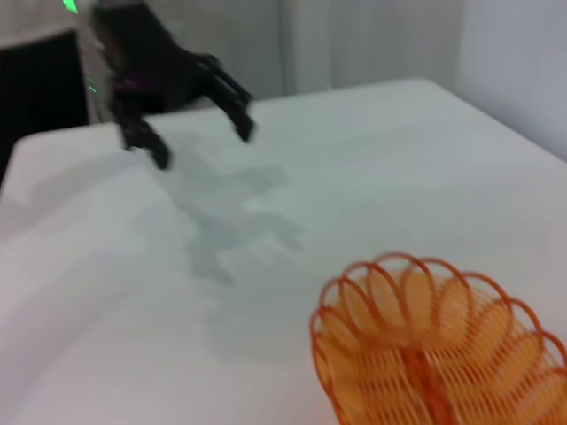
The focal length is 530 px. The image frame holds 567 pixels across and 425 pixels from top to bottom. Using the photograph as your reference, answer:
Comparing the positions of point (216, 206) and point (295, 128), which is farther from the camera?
point (295, 128)

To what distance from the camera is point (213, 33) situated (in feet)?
5.801

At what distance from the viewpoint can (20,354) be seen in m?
0.395

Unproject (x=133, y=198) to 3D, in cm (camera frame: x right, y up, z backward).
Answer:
(-16.7, 1.6, -57.7)

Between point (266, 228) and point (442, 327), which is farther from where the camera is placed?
point (266, 228)

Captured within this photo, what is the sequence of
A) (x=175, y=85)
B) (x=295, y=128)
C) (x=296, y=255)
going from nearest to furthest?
(x=175, y=85)
(x=296, y=255)
(x=295, y=128)

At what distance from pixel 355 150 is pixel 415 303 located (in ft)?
1.043

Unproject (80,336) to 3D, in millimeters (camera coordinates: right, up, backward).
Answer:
(-158, -93, -408)

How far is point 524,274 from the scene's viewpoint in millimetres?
456

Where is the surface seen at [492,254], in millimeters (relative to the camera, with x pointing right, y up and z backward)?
(180, -36, -480)

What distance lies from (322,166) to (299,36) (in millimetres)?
1080

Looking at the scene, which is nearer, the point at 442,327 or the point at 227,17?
the point at 442,327

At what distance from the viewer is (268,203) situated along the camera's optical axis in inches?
22.15

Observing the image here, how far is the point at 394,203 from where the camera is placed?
0.557m

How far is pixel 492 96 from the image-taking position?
0.764 metres

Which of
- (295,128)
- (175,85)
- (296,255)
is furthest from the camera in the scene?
(295,128)

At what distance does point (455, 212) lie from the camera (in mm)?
539

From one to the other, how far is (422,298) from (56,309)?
286mm

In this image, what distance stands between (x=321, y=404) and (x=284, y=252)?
0.544ft

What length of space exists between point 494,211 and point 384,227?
4.54 inches

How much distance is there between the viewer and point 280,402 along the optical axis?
1.156 ft

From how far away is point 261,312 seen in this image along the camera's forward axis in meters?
0.423

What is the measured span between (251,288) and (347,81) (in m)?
0.946
